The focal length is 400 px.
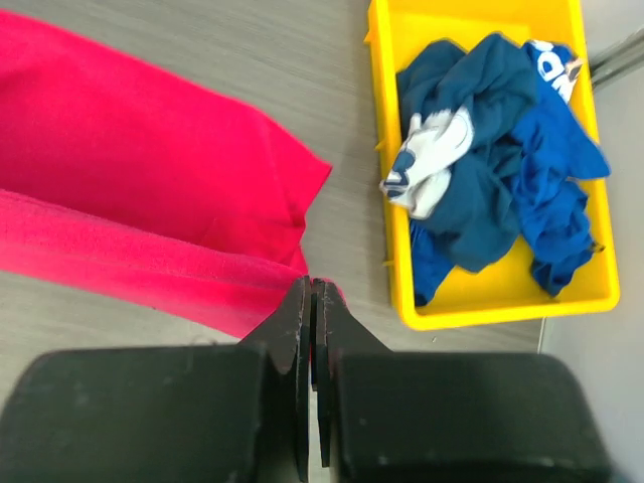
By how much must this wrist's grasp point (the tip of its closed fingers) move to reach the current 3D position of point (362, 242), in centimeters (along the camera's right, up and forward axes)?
(4.4, 1.7, 26.9)

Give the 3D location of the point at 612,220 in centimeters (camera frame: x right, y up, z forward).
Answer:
(34.3, 2.4, 46.4)

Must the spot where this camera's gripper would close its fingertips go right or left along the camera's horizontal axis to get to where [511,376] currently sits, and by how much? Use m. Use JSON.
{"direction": "right", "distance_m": 0.019}

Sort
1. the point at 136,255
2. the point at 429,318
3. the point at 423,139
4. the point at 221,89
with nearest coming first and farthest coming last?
the point at 136,255
the point at 423,139
the point at 429,318
the point at 221,89

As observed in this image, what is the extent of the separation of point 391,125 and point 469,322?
200 millimetres

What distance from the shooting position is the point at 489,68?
0.367 m

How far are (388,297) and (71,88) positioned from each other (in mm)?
352

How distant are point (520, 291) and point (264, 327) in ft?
1.419

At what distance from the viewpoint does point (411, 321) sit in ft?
1.170

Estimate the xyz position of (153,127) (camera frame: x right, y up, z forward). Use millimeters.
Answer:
(-152, 102, 351)

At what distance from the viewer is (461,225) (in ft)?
1.163

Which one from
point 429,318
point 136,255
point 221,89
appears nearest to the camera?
point 136,255

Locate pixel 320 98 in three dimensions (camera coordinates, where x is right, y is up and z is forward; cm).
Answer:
(-0.3, 15.5, 42.7)

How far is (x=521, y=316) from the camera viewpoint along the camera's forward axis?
38.2 centimetres

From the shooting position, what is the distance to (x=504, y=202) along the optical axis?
354mm

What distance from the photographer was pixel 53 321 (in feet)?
1.126

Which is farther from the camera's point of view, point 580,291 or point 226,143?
point 580,291

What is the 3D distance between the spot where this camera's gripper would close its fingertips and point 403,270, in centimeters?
22.8

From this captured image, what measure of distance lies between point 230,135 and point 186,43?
118 millimetres

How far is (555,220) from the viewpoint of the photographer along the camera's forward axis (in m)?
0.381

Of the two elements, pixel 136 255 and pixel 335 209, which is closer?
pixel 136 255

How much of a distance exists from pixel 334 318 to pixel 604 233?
42.8 centimetres

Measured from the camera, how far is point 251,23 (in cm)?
41.8

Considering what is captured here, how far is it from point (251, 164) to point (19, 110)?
190mm

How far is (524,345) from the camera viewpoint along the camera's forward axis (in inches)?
17.69

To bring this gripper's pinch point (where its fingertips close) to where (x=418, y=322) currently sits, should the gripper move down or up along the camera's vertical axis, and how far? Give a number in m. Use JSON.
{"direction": "down", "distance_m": 0.056}

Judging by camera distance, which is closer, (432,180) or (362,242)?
(432,180)
